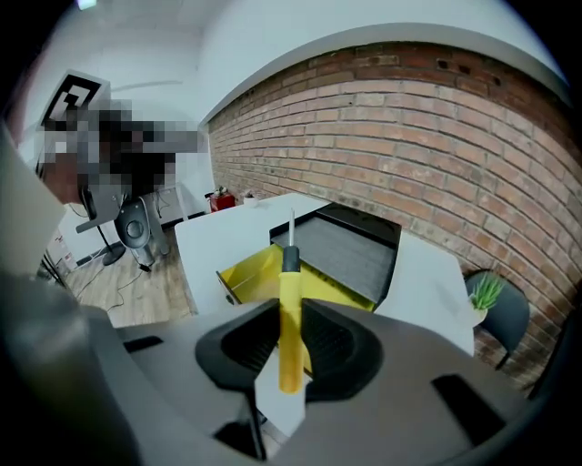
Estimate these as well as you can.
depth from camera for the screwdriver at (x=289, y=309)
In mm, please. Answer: approx. 103 millimetres
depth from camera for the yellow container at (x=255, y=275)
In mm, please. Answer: approx. 240 millimetres
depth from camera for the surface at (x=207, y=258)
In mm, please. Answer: approx. 273 millimetres
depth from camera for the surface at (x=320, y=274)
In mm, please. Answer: approx. 239 millimetres
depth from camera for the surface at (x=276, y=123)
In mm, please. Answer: approx. 671 millimetres
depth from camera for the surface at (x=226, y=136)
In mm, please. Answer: approx. 1144 millimetres
